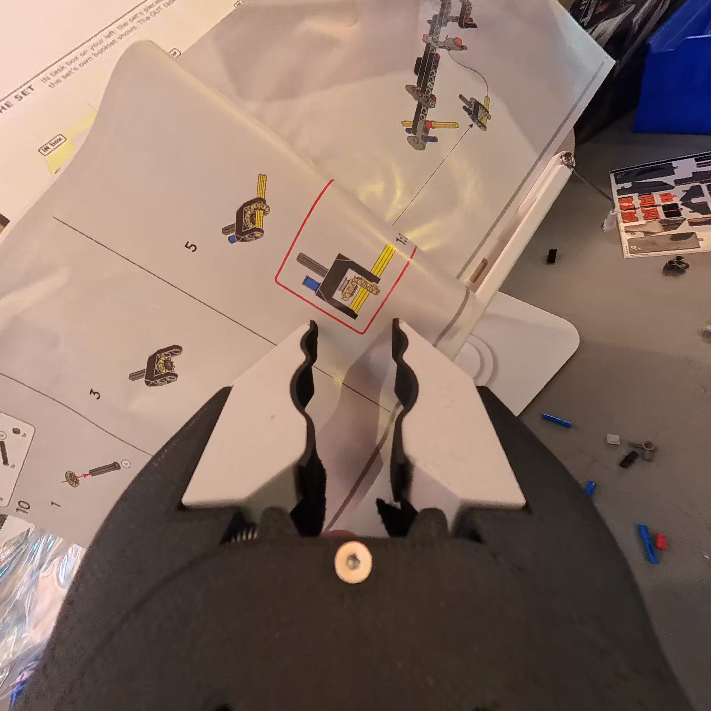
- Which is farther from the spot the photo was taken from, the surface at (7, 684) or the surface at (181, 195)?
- The farther one is the surface at (7, 684).
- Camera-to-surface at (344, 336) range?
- The surface at (344, 336) sits about 150 mm away.
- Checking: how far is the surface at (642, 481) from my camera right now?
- It's roughly 240 mm from the lens.
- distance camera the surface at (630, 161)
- It's 398 mm away.
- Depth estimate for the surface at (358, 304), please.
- About 148 mm from the camera.
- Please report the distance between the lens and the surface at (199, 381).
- Depth: 145 mm.
